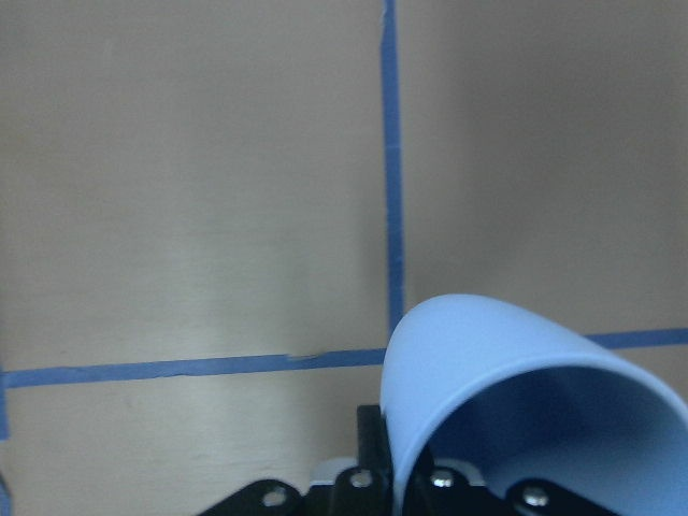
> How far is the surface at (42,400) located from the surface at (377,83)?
276 mm
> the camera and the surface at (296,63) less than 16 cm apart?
nope
